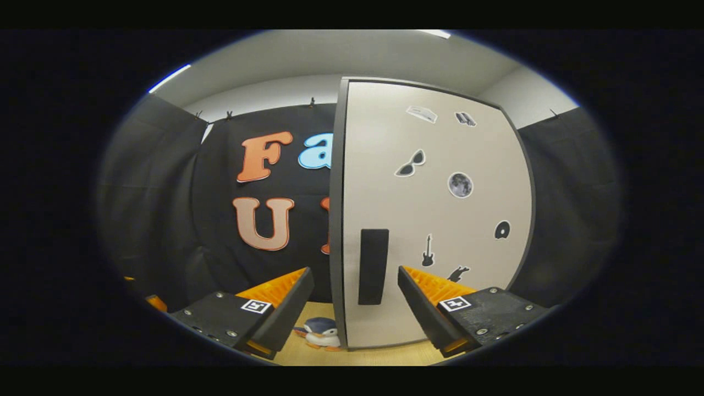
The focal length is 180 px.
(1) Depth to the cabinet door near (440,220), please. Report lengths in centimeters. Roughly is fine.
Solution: 23
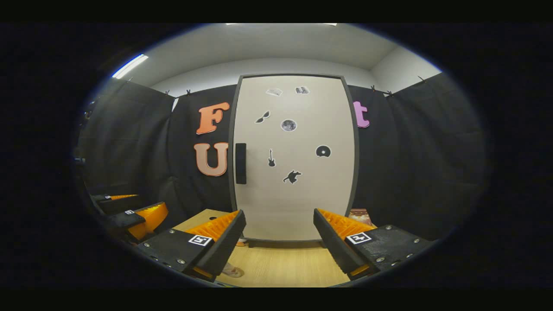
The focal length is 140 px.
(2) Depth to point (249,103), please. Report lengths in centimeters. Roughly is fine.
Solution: 34
